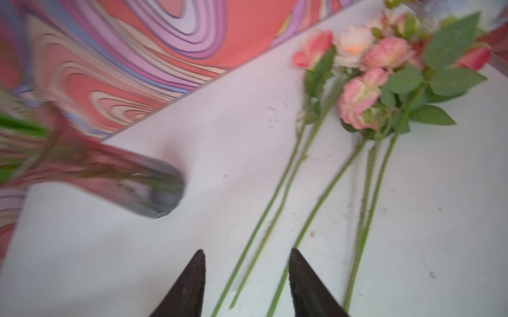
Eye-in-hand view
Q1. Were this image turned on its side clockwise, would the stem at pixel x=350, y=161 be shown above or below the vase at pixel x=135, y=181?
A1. Below

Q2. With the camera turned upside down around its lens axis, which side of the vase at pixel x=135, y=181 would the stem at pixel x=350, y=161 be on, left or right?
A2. Left

